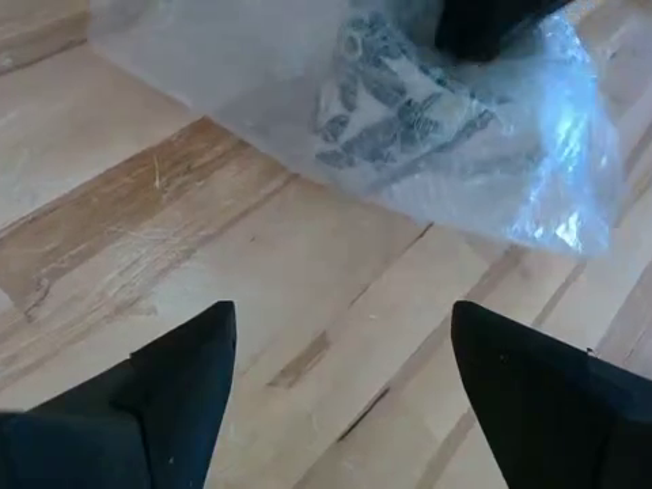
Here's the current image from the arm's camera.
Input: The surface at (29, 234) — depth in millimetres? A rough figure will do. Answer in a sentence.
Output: Measured from the camera, the surface at (29, 234) is 197 mm away.
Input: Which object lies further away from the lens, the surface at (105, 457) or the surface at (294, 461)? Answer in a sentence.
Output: Of the surface at (105, 457) and the surface at (294, 461), the more remote from the camera is the surface at (294, 461).
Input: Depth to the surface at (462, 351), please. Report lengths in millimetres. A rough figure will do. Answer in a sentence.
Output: From the lens, the surface at (462, 351) is about 102 mm away.
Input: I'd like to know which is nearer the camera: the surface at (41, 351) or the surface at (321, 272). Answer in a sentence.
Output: Between the surface at (41, 351) and the surface at (321, 272), the one that comes first in depth is the surface at (41, 351).
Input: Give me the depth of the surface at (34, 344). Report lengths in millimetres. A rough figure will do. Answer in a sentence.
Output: From where the picture was taken, the surface at (34, 344) is about 185 mm away.
